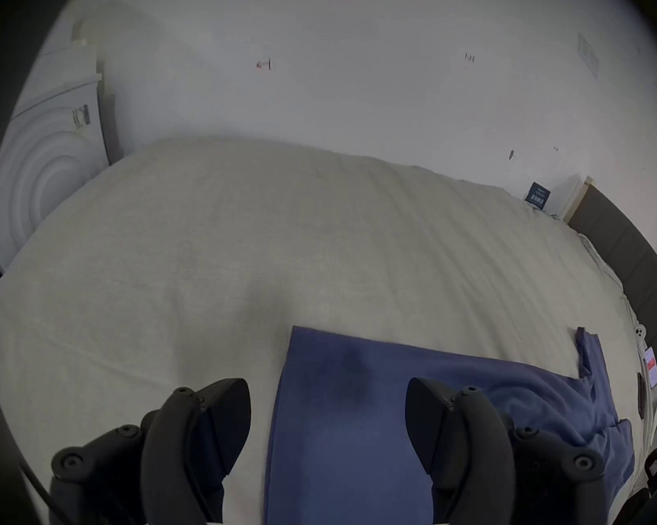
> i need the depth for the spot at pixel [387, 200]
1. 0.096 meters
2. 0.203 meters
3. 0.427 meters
3. 0.427 meters
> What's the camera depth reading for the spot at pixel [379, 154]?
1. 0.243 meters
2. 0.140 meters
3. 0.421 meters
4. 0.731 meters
4. 0.731 meters
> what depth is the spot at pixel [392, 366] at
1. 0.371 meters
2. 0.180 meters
2. 0.180 meters
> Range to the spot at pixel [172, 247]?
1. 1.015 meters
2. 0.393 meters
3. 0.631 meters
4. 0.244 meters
4. 0.244 meters
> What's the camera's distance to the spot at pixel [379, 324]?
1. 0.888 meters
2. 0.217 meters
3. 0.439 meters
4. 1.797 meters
2. 0.217 meters
